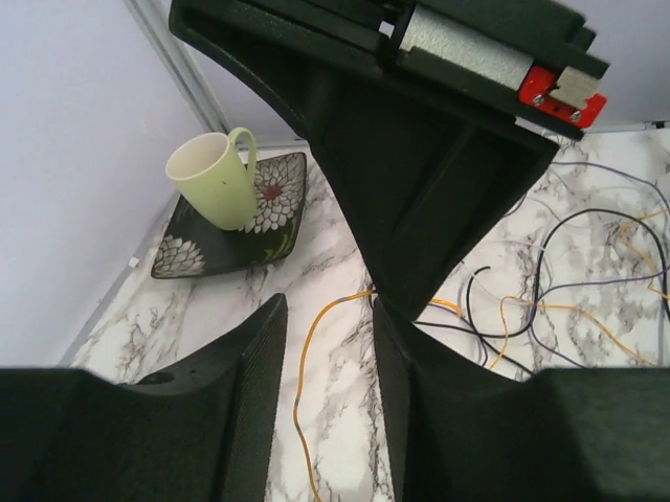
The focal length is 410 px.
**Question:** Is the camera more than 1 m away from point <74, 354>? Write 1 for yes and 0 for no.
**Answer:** 0

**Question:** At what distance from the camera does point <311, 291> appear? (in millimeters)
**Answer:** About 444 mm.

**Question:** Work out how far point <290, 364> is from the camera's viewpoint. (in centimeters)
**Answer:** Its depth is about 39.6 cm.

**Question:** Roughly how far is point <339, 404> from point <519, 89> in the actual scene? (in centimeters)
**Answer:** About 31.8 cm apart.

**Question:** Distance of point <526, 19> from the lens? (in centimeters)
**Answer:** The camera is 8.3 cm from point <526, 19>.

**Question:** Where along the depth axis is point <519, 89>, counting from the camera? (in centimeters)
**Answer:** The camera is 9.1 cm from point <519, 89>.

